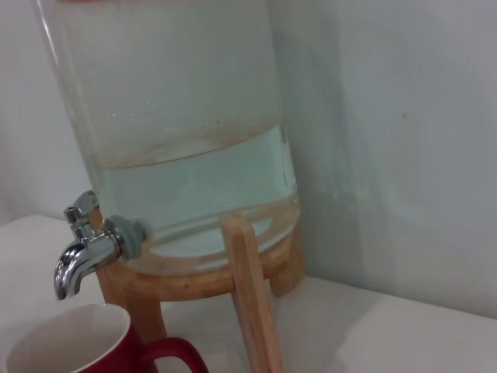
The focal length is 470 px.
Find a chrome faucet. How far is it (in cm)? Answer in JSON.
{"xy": [81, 257], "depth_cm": 30.2}
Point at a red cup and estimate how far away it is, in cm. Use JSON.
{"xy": [78, 345], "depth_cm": 33.0}
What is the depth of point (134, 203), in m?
0.311
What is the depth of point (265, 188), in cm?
32.3
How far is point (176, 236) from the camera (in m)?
0.315
